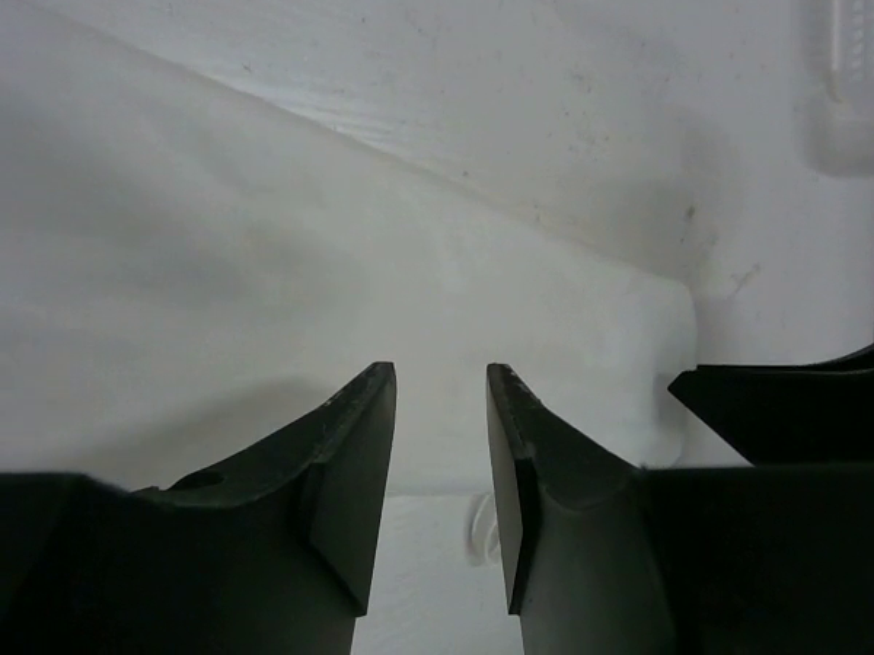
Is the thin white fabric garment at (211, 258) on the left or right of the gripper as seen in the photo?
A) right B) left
B
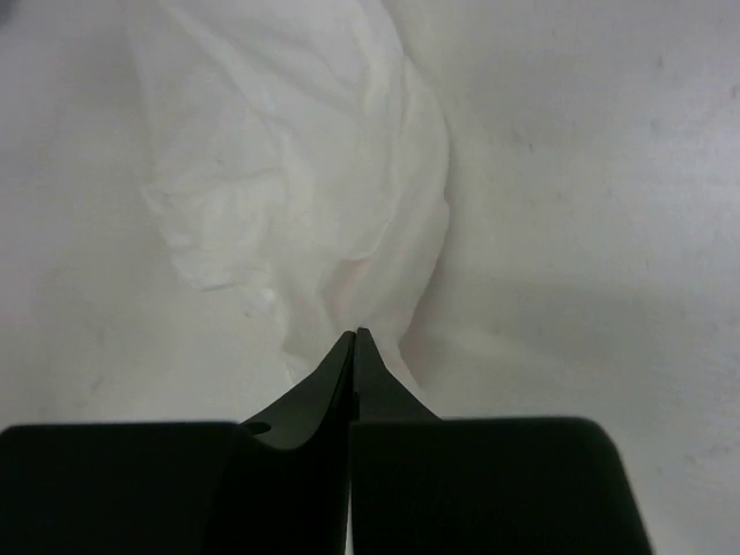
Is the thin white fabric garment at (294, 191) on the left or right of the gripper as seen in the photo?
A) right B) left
B
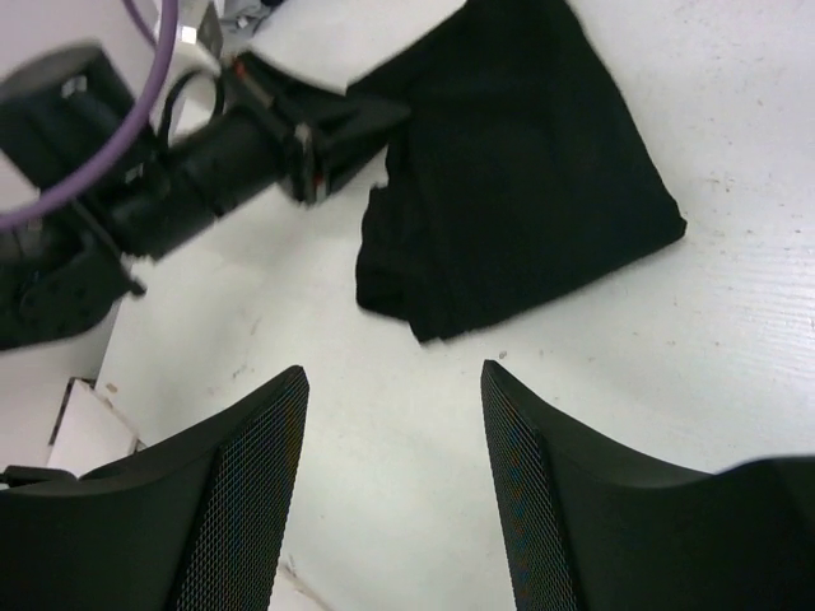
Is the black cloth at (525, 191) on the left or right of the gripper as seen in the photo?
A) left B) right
B
